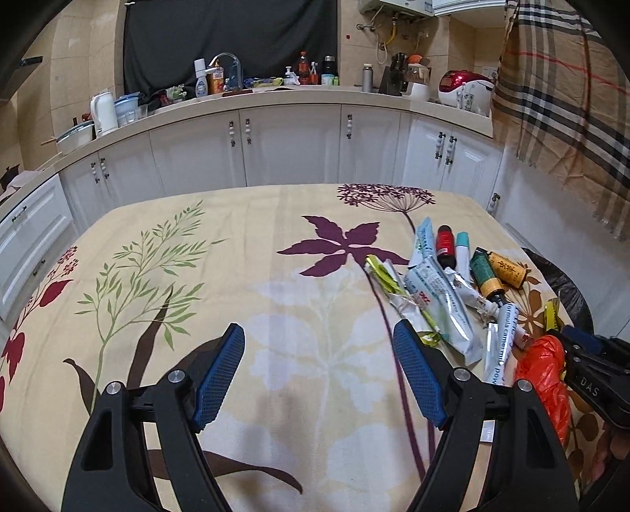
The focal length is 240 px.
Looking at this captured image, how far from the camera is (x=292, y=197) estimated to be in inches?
14.01

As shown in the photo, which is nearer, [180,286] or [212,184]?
[180,286]

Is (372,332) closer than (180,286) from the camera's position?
Yes

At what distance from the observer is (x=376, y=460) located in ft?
0.345

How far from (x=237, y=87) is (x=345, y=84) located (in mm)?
685

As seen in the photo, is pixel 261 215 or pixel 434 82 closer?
pixel 261 215

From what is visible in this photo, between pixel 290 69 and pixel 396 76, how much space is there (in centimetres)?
66.3

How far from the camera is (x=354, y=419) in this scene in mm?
128

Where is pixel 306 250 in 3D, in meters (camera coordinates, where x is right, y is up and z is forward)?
(-0.013, 0.014, 0.256)

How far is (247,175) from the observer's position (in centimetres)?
102.4

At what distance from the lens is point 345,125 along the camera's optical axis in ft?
3.112

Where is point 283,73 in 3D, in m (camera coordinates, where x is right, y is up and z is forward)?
(-0.220, 1.218, 1.175)

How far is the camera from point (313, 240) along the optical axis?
0.889 feet

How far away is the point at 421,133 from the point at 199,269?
3.530ft

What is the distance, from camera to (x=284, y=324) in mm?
184

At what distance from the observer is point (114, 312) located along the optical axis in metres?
0.177

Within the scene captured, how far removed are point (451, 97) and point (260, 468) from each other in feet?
4.199

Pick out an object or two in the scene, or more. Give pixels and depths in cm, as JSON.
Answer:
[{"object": "floral cloth", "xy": [197, 276], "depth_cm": 22.3}]
